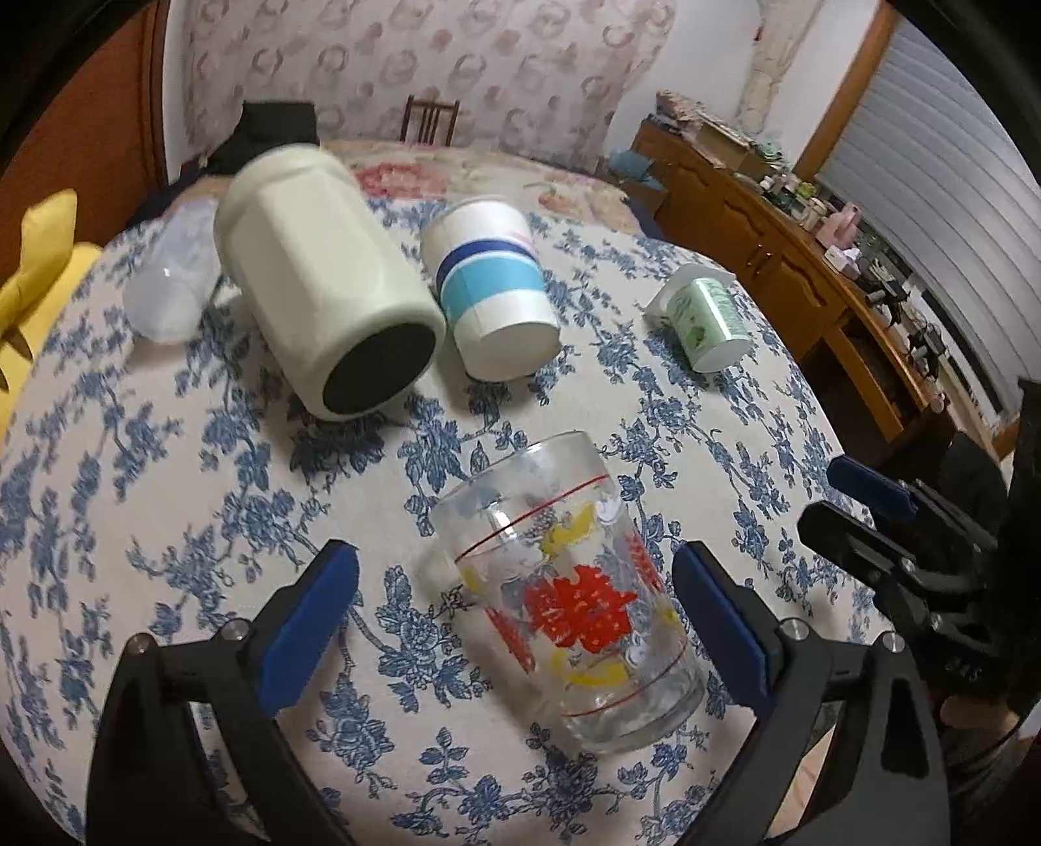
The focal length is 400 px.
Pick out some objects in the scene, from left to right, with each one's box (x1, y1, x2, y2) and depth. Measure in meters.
- wooden chair: [400, 95, 460, 146], 1.392 m
- white blue paper cup: [421, 197, 560, 381], 0.180 m
- clear floral drinking glass: [431, 431, 705, 752], 0.108 m
- green white paper cup: [646, 263, 752, 373], 0.249 m
- wooden cabinet: [746, 241, 844, 360], 1.048 m

